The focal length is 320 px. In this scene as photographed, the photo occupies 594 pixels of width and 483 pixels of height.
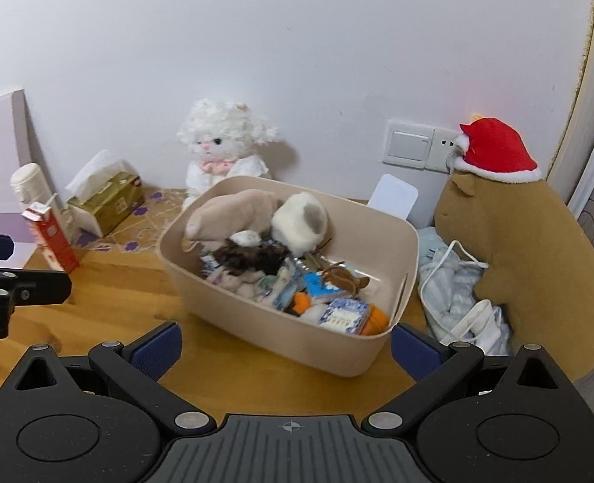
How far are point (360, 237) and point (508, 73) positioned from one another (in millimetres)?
417

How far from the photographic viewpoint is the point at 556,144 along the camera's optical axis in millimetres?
511

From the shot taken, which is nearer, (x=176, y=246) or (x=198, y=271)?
(x=176, y=246)

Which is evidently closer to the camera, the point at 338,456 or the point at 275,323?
the point at 338,456

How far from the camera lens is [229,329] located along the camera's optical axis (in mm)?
398

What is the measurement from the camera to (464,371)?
7.3cm

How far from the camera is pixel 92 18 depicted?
41.1cm

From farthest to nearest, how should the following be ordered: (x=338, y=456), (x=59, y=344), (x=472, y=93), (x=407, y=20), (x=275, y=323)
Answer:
(x=472, y=93) > (x=407, y=20) > (x=59, y=344) > (x=275, y=323) > (x=338, y=456)

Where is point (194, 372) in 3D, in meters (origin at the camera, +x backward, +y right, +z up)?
(-0.376, -0.129, -0.164)

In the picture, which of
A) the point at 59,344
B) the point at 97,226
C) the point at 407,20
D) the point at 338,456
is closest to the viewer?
the point at 338,456

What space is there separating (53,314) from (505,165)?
76.1cm

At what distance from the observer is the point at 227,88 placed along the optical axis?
1.714ft

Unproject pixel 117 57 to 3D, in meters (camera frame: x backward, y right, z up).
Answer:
(-0.472, -0.331, 0.345)

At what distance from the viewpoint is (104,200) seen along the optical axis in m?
0.531

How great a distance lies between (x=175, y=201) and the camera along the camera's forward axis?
0.639m

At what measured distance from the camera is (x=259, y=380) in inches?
14.70

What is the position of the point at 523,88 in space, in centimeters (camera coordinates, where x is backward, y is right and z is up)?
(-45.3, 42.2, 28.7)

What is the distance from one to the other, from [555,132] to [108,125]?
3.047 ft

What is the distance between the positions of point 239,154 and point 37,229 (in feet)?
1.167

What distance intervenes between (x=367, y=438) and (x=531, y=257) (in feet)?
1.571

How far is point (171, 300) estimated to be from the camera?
457 mm

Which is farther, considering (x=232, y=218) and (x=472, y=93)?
(x=472, y=93)

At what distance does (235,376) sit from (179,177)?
1.467ft
